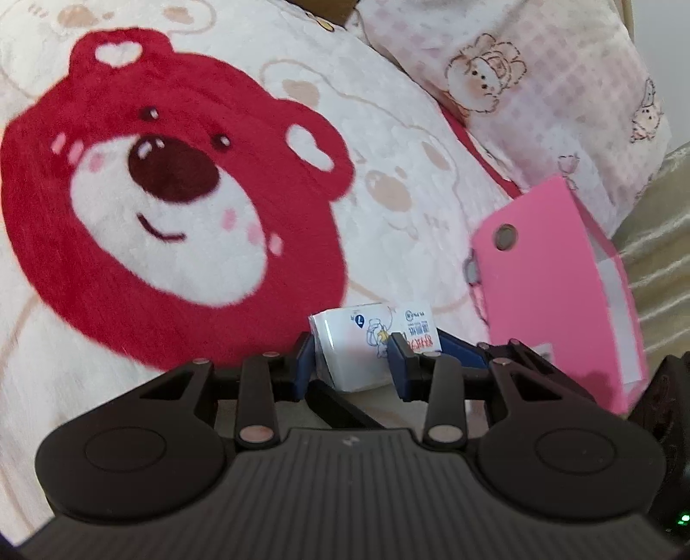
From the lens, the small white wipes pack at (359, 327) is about 152 mm away.
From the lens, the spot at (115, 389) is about 93 mm away.
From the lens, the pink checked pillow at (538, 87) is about 342 mm away.
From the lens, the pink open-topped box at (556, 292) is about 210 mm away.
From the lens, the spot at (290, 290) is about 165 mm away.
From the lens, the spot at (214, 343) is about 129 mm away.
